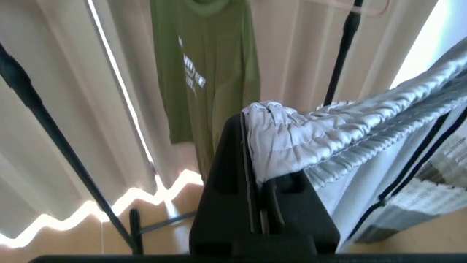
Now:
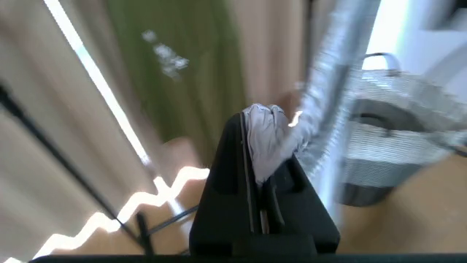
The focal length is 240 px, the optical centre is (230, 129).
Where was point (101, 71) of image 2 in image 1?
[123, 63]
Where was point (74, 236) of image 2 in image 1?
[64, 219]
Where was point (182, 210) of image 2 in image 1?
[177, 214]
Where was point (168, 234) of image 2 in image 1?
[158, 236]
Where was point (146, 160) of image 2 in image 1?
[149, 156]
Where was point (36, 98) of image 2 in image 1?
[54, 80]
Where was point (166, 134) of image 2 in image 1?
[177, 136]
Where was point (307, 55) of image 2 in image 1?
[331, 80]
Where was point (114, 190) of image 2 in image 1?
[112, 180]
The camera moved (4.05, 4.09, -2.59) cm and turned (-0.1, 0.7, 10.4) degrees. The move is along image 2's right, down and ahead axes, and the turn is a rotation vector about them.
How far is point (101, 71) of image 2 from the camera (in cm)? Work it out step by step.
Same point in image 1: (123, 63)
Lens distortion: small
Corrected for the turn = (123, 63) rotated by (0.1, -0.7, -10.4) degrees = (109, 83)
Shift in y = 83 − 71 = 12 px
Pixels from centre = 83 − 129 = -46 px
Depth = (focal length × move down − pixels from centre × move ahead) / shift = (240 × 4.09 − (-46) × (-2.59)) / 12 = (981.6 − 119.14) / 12 = 862.46 / 12 = 71.9 cm
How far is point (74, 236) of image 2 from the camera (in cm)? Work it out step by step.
Same point in image 1: (64, 219)
Lens distortion: small
Corrected for the turn = (64, 219) rotated by (0.1, -0.7, -10.4) degrees = (79, 248)
Shift in y = 248 − 236 = 12 px
Pixels from centre = 248 − 129 = 119 px
Depth = (focal length × move down − pixels from centre × move ahead) / shift = (240 × 4.09 − 119 × (-2.59)) / 12 = (981.6 − (-308.21)) / 12 = 1289.81 / 12 = 107.5 cm
